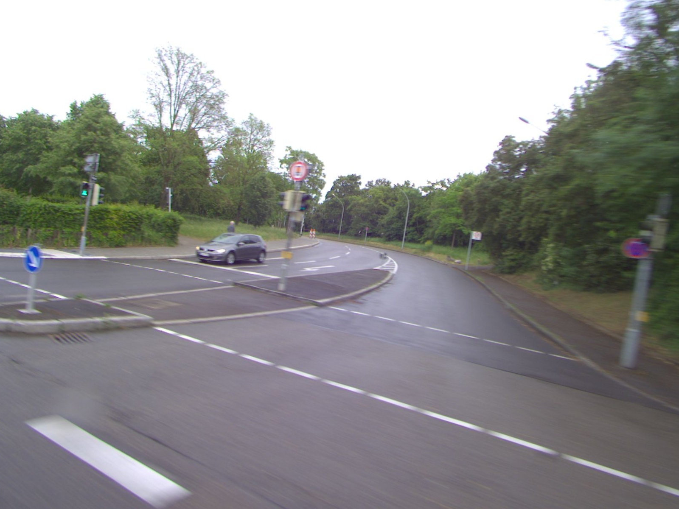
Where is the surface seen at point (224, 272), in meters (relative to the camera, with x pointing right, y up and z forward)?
(-4.70, -0.70, 16.87)

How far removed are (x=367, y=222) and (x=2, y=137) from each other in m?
56.5

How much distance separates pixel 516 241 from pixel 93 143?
87.1 feet

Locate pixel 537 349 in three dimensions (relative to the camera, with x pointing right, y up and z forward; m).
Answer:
(4.58, -2.14, 9.85)

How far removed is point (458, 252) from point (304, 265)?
29.1 m

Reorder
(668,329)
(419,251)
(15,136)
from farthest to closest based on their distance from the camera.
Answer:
(419,251), (15,136), (668,329)

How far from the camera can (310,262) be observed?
25.9 meters

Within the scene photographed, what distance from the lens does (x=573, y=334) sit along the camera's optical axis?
12.0 meters

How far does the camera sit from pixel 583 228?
22.5 metres

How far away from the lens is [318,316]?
10306mm

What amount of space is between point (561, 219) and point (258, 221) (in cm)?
2509

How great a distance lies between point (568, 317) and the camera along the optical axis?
1537cm

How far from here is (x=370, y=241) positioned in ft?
237

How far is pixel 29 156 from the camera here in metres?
26.5

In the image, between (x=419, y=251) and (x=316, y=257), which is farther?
(x=419, y=251)

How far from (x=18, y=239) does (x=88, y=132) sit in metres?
7.17

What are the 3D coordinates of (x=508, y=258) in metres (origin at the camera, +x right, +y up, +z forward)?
(12.03, -0.26, 30.39)

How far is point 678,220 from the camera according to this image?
11637mm

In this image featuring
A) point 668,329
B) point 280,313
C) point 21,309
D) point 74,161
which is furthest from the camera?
point 74,161

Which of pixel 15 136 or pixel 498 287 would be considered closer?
pixel 498 287

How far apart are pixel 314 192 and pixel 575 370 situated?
3990cm

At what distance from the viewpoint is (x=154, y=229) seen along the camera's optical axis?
77.6 feet

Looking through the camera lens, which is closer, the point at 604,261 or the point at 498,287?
the point at 604,261
